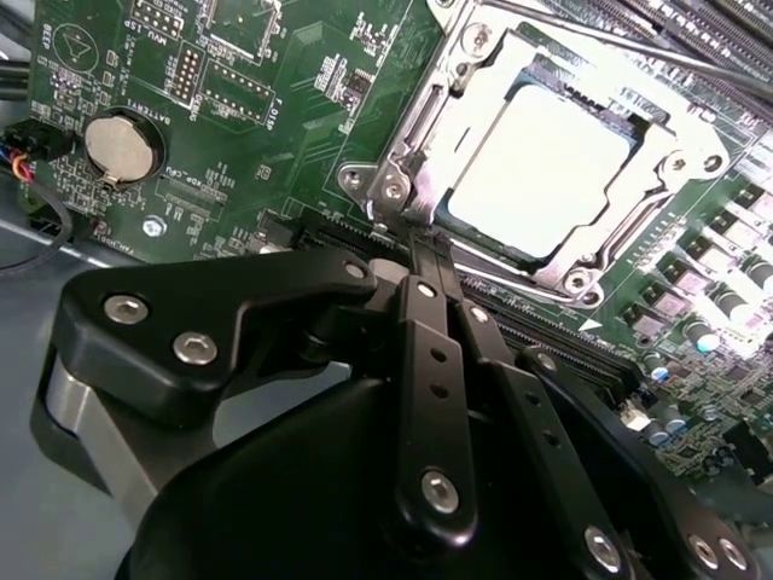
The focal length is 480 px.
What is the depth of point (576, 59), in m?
0.126
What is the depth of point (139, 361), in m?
0.066
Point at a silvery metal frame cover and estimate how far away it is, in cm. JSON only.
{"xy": [484, 135], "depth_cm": 13.4}
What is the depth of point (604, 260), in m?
0.157
